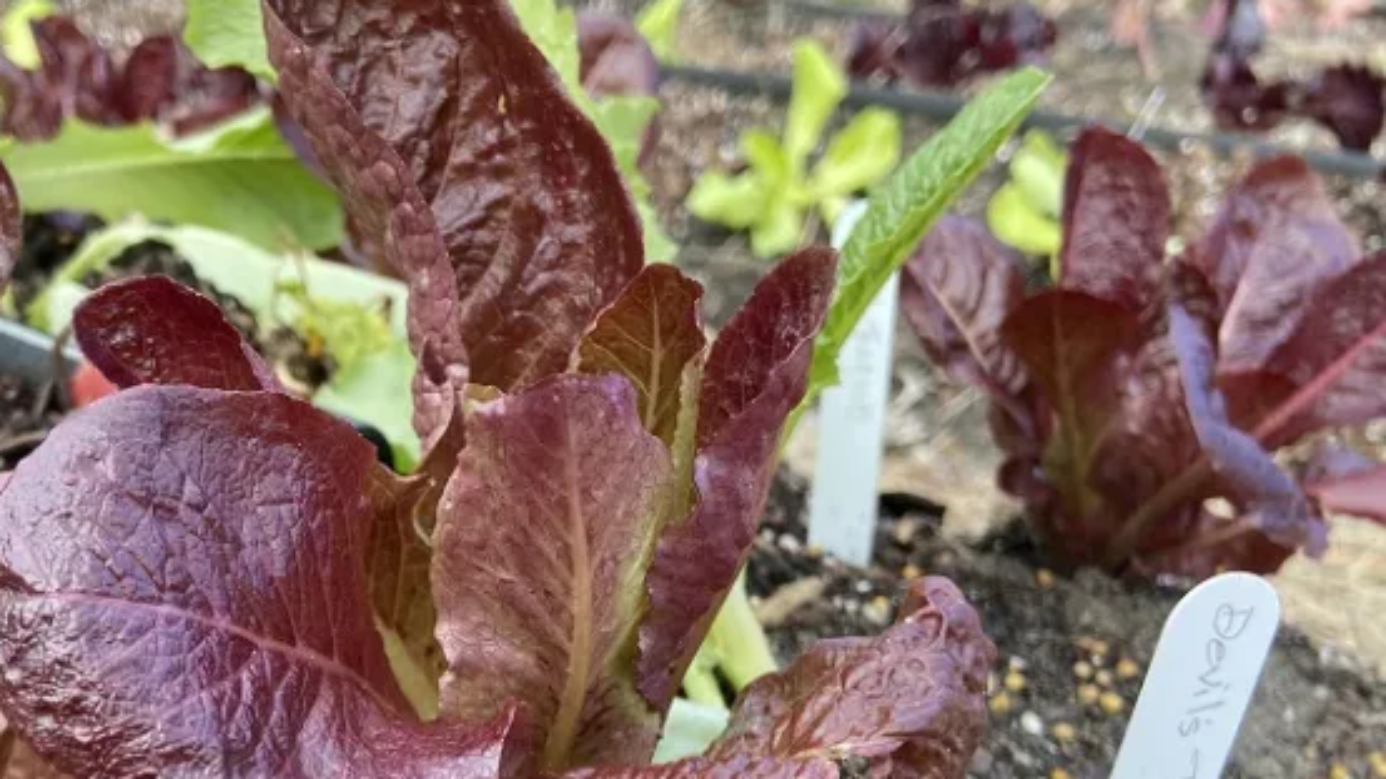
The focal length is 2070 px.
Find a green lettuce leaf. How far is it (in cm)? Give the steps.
Location: (184, 179)
Endpoints: (3, 159), (334, 199)
Apparent size = sqrt((334 - 3)**2 + (199 - 159)**2) = 333 px
Physical size ~ 8.5 cm
Distance from the camera = focal length * physical size / apparent size = 2070 * 8.5 / 333 = 52.8 cm
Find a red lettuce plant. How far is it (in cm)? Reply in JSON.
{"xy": [377, 592], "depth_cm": 32.6}
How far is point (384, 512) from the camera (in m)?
0.317
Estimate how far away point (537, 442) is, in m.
0.285
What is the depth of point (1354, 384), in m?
0.443
